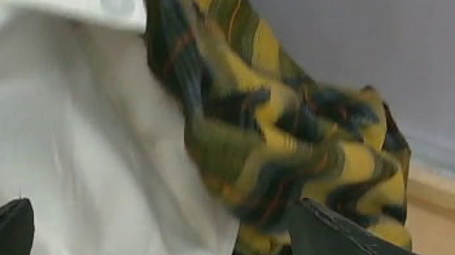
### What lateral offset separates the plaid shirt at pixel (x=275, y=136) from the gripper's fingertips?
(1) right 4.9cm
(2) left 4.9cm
1

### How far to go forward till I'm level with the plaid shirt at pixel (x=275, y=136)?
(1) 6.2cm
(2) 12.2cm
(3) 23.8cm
1

